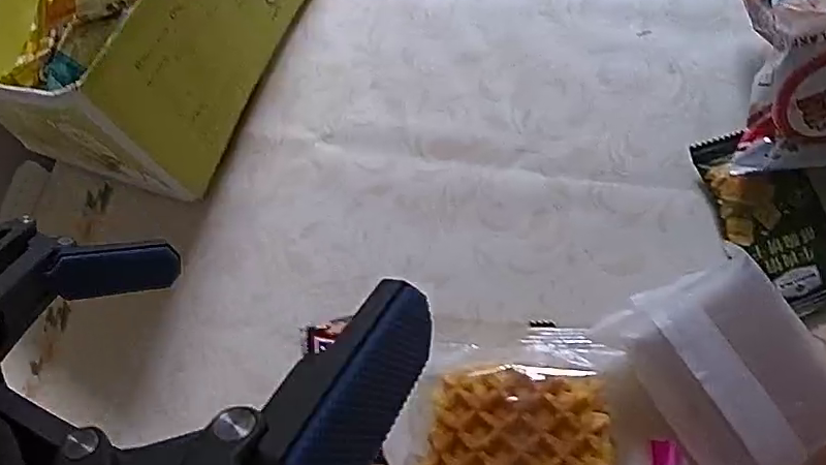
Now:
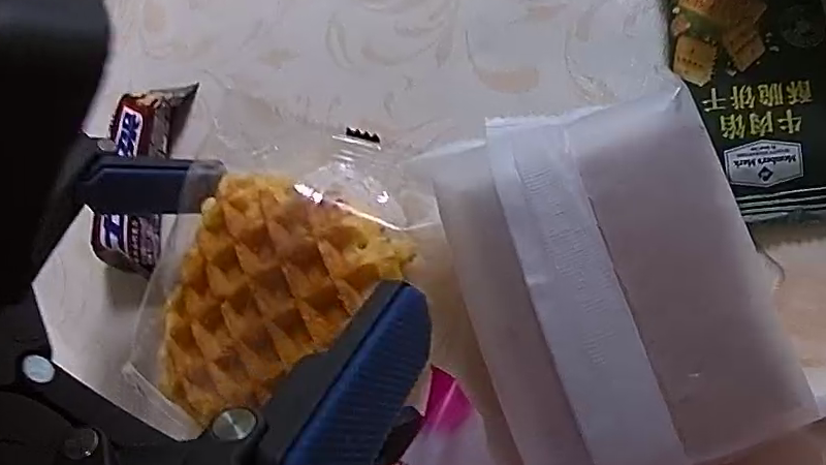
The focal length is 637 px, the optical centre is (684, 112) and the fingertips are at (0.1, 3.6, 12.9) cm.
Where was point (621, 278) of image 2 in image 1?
[746, 363]
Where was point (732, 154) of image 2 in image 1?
[778, 281]
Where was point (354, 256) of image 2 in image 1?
[568, 397]
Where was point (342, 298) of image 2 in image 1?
[571, 422]
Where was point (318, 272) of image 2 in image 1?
[547, 412]
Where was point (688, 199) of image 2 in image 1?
[768, 313]
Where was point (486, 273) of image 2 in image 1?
[666, 381]
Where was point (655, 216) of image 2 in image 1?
[753, 326]
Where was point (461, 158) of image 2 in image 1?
[628, 321]
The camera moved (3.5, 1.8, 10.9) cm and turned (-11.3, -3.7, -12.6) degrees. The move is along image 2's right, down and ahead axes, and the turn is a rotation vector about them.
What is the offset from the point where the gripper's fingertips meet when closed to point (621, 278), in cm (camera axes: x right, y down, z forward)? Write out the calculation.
Match in image 1: (746, 363)
Lens distortion: small
With the camera's turn undone = (746, 363) rotated by (11.3, 3.7, 12.6) degrees = (743, 240)
Shift in x = 743 - 621 = 122 px
Pixels from centre = 743 - 684 = 59 px
Depth = (focal length × move right - pixels from centre × move ahead) / shift = (637 × 3.5 - 59 × 10.9) / 122 = (2229.5 - 643.1) / 122 = 1586.4 / 122 = 13.0 cm
Right of the camera = (x - centre x) × depth / focal length = (621 - 684) × 13.0 / 637 = -1.3 cm
Down from the camera = (y - centre y) × depth / focal length = (278 - 112) × 13.0 / 637 = 3.4 cm
Offset = (right, down, depth) - fingertips = (-1.3, 3.4, 13.0) - (0.1, 3.6, 12.9) = (-1.4, -0.2, 0.1) cm
Would the fingertips close on that exact spot? yes
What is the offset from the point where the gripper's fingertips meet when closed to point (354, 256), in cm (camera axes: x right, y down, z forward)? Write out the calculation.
Match in image 1: (568, 397)
Lens distortion: too large to triangulate
Depth by eye ≈ 14.2 cm
Right of the camera ≈ -8.3 cm
Down from the camera ≈ 3.6 cm
Offset = (right, down, depth) - fingertips = (-8.3, 3.6, 14.2) - (0.1, 3.6, 12.9) = (-8.4, 0.0, 1.3) cm
Would the fingertips close on that exact spot? no
